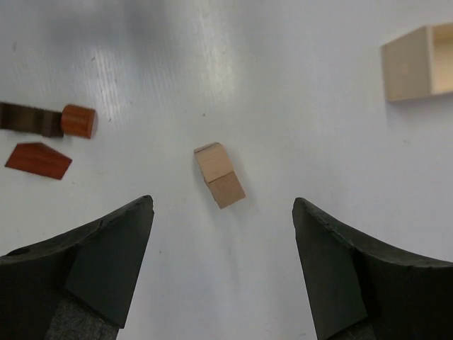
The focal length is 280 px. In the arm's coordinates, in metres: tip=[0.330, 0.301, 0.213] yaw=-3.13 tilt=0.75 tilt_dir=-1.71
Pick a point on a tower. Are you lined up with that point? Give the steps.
Tower: pixel (220, 176)
Where the gripper would land if it went straight down: (211, 169)
Offset right in the image ≈ 0.009 m
Offset up in the image ≈ -0.007 m
Image right, in the arm's axes = (cos(yaw), sin(yaw)) = (cos(-3.13), sin(-3.13)) = (-1.000, -0.012)
Image up, in the arm's axes = (-sin(yaw), cos(yaw)) = (0.012, -1.000)
Move = offset right × image right + offset up × image up = 0.009 × (-1.000, -0.012) + (-0.007) × (0.012, -1.000) = (-0.009, 0.007) m
Target = tip + move = (0.330, 0.301) + (-0.009, 0.007) = (0.321, 0.308) m
Distance to move = √((-0.009)² + 0.007²) = 0.011 m
Lined up (within 0.02 m)? 0.011 < 0.02, so yes
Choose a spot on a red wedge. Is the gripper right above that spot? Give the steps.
Red wedge: pixel (39, 160)
Where the gripper would land if it went straight down: (211, 169)
Offset right in the image ≈ -0.188 m
Offset up in the image ≈ 0.007 m
Image right, in the arm's axes = (cos(yaw), sin(yaw)) = (cos(-3.13), sin(-3.13)) = (-1.000, -0.012)
Image up, in the arm's axes = (-sin(yaw), cos(yaw)) = (0.012, -1.000)
Move = offset right × image right + offset up × image up = -0.188 × (-1.000, -0.012) + 0.007 × (0.012, -1.000) = (0.188, -0.005) m
Target = tip + move = (0.330, 0.301) + (0.188, -0.005) = (0.518, 0.296) m
Distance to move = √(0.188² + (-0.005)²) = 0.188 m
Lined up (within 0.02 m)? 0.188 ≥ 0.02, so no
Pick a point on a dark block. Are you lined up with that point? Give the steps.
Dark block: pixel (25, 117)
Where the gripper would land if it went straight down: (211, 169)
Offset right in the image ≈ -0.199 m
Offset up in the image ≈ 0.053 m
Image right, in the arm's axes = (cos(yaw), sin(yaw)) = (cos(-3.13), sin(-3.13)) = (-1.000, -0.012)
Image up, in the arm's axes = (-sin(yaw), cos(yaw)) = (0.012, -1.000)
Move = offset right × image right + offset up × image up = -0.199 × (-1.000, -0.012) + 0.053 × (0.012, -1.000) = (0.200, -0.051) m
Target = tip + move = (0.330, 0.301) + (0.200, -0.051) = (0.530, 0.250) m
Distance to move = √(0.200² + (-0.051)²) = 0.206 m
Lined up (within 0.02 m)? 0.206 ≥ 0.02, so no
